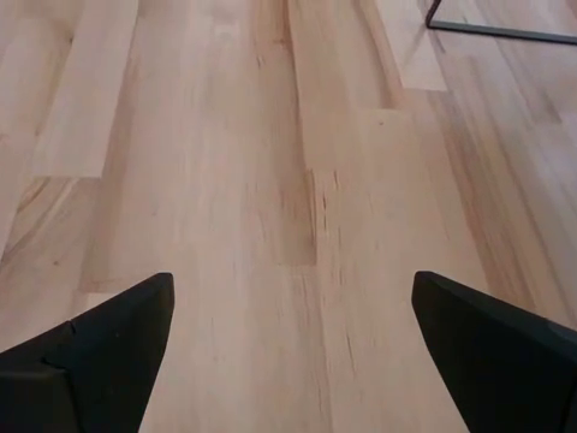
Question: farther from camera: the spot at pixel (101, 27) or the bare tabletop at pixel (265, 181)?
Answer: The spot at pixel (101, 27)

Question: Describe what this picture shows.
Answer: A gripper's two dark fingers reach in over a mostly empty light wooden surface, with part of a thin dark bar or wire frame at the top right.

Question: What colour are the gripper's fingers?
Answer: Black

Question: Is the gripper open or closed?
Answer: The gripper is open.

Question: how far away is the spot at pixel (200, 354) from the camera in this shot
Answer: 20.5cm

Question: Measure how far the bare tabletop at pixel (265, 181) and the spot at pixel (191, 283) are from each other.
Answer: 8.7cm

